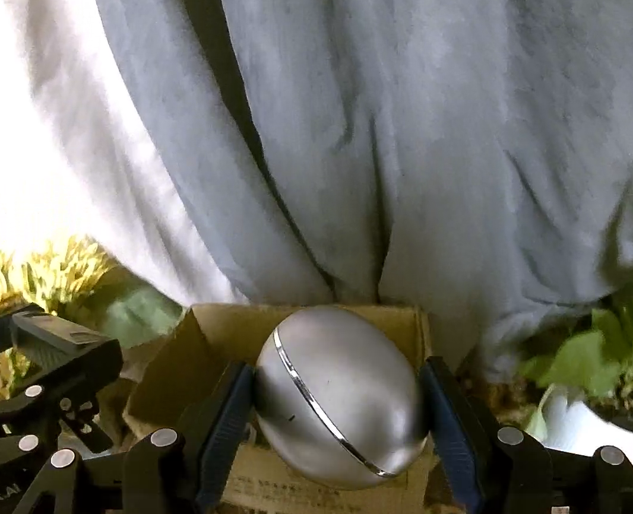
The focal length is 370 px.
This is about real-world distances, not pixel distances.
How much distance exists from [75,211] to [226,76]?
209 millimetres

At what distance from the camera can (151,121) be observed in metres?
0.259

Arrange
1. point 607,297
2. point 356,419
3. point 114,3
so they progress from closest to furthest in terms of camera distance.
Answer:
point 356,419, point 114,3, point 607,297

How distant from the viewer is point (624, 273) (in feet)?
0.870

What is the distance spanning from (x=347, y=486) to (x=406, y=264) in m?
0.201

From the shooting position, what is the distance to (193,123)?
0.790 ft

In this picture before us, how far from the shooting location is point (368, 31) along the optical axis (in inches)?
8.77

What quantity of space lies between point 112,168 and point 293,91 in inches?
8.45

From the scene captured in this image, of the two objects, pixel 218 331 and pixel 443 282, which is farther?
pixel 218 331

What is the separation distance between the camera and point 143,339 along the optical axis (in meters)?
0.329

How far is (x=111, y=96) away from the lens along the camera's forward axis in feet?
1.050

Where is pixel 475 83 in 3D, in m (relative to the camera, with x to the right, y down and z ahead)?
(0.092, -0.103, 0.184)

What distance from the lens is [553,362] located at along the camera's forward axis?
0.171 metres

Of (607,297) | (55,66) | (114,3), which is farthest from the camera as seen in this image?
(607,297)

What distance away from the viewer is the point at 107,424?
353 millimetres

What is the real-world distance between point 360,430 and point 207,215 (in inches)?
9.75

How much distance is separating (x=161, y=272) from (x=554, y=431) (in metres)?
0.394

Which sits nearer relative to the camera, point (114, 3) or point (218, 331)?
point (114, 3)

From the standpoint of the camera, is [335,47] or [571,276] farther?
[571,276]

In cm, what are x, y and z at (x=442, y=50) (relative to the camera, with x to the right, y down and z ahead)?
(6.9, -11.7, 17.3)

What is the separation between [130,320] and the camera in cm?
32.7

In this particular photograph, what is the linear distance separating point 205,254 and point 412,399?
36.7 centimetres

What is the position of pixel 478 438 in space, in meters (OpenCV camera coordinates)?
(0.036, 0.041, 0.070)
